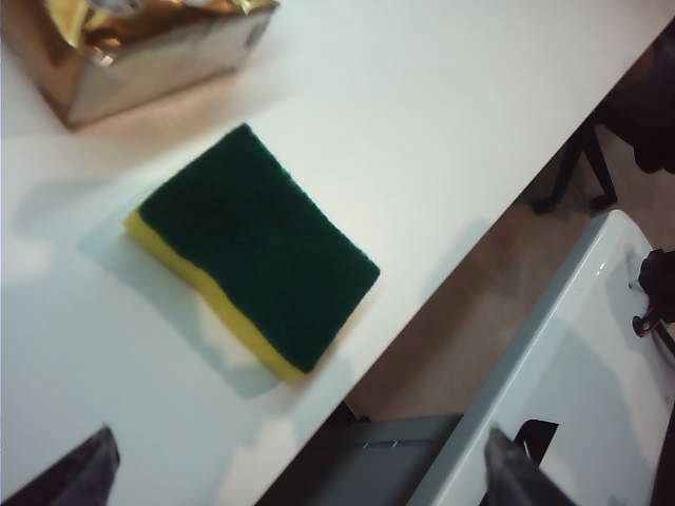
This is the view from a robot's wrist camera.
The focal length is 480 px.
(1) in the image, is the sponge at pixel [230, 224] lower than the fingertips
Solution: nope
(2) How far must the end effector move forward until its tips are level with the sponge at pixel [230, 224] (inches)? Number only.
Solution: 5.0
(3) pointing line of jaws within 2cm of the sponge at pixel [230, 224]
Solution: nope
